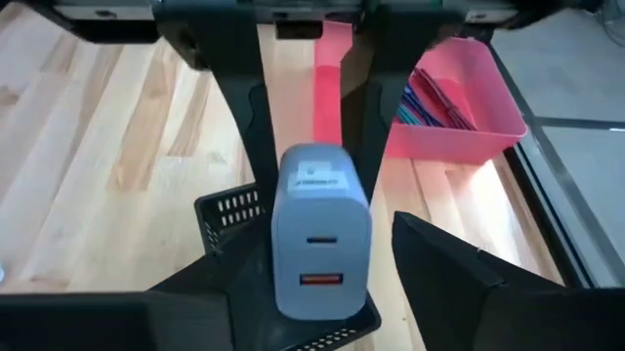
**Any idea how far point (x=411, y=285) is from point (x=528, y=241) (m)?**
0.36 m

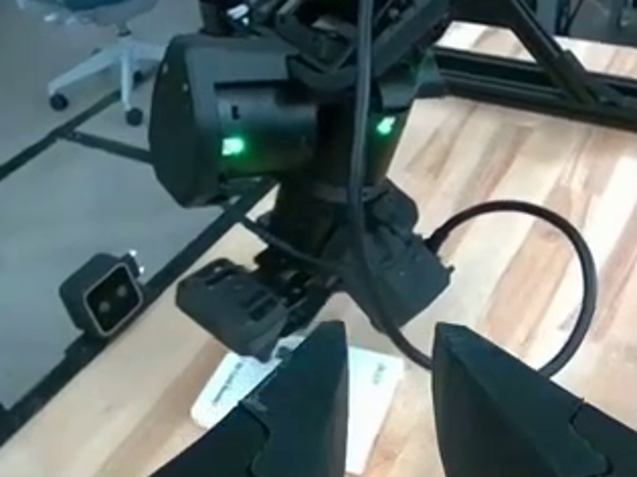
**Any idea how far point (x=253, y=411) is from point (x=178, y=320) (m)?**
0.45 m

